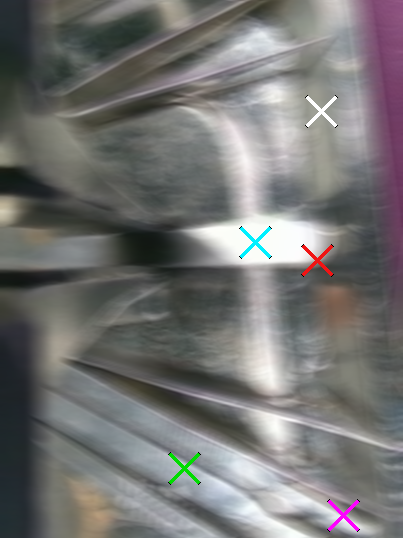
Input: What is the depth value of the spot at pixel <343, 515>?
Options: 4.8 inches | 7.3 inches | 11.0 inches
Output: 4.8 inches
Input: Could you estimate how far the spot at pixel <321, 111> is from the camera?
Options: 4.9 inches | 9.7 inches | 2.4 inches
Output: 4.9 inches
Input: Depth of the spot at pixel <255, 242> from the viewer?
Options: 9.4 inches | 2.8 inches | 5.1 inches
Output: 5.1 inches
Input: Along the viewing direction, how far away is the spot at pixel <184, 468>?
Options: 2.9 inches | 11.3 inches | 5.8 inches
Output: 5.8 inches
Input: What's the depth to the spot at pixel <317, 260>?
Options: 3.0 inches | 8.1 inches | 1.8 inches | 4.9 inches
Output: 4.9 inches
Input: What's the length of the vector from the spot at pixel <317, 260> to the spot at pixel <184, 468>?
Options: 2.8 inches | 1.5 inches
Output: 2.8 inches
